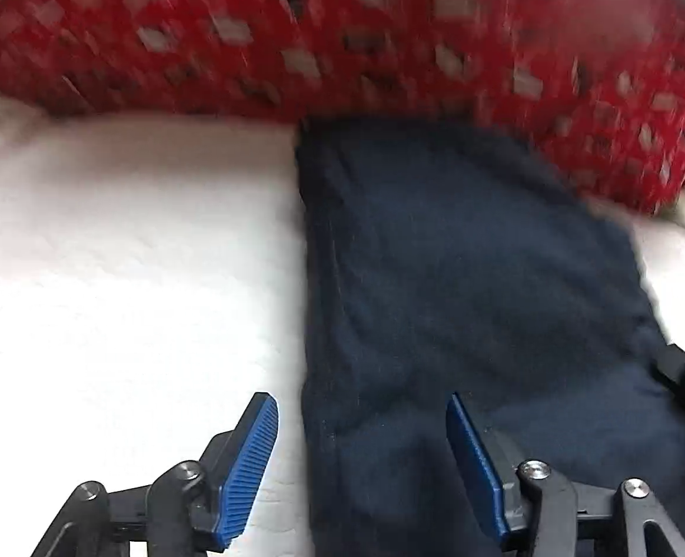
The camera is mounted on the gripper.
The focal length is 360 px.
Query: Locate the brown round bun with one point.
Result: The camera can't see the brown round bun from here.
Query: Any white bed in view? True or false?
Result: True.
Query: Give the pixel coordinates of the dark navy garment.
Result: 472,297
Query: Which one is deeper in the image, point 181,256 or the red patterned blanket at 379,25?
Result: I'd go with the red patterned blanket at 379,25.
Query: Is point 641,413 in excess of 6 cm from the lens? True or false?
Result: True.
